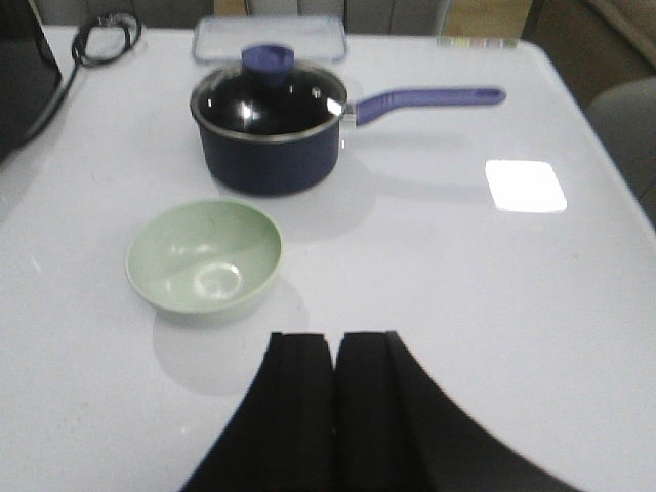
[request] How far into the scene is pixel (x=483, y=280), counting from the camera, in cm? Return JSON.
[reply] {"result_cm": 50.4}
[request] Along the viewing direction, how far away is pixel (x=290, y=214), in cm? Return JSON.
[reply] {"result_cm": 56.0}
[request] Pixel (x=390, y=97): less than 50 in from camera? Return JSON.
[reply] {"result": true}
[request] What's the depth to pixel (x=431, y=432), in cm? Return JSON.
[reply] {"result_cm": 8.0}
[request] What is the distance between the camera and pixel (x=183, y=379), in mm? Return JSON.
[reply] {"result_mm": 422}
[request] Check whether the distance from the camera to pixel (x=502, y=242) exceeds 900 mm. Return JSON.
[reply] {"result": false}
